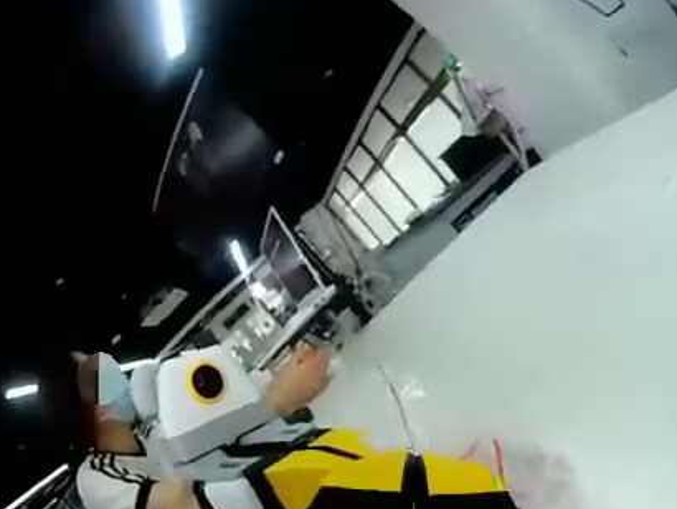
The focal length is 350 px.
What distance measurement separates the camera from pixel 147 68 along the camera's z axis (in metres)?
1.97

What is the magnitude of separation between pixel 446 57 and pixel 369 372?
355.1cm

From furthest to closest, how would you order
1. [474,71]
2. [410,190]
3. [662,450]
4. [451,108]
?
[410,190] > [451,108] > [474,71] > [662,450]

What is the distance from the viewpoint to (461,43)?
230.3 centimetres

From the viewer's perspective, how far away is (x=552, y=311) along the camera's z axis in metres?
0.28

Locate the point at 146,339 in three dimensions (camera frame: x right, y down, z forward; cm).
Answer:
(-315.4, 124.2, 490.6)

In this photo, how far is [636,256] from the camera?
0.738 feet

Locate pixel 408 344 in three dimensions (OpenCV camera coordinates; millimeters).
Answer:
(106, 138, 517)

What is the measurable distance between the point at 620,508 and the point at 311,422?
1.666 ft

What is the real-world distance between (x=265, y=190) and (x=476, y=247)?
51.0cm

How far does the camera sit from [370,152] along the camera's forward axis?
4888 mm

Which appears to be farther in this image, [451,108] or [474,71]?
[451,108]

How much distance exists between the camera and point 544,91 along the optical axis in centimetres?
205.0

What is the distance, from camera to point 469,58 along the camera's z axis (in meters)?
2.34

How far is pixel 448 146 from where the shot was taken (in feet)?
12.41

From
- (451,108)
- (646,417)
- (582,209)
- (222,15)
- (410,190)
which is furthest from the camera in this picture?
(410,190)

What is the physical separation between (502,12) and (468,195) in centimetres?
149.4

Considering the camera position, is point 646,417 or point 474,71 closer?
point 646,417

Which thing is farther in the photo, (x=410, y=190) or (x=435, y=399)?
(x=410, y=190)

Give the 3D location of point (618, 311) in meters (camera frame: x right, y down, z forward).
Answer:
(0.205, 0.038, 0.196)

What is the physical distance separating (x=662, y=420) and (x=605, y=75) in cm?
259.2

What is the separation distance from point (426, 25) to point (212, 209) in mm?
2526

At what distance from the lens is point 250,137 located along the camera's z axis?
0.76 meters
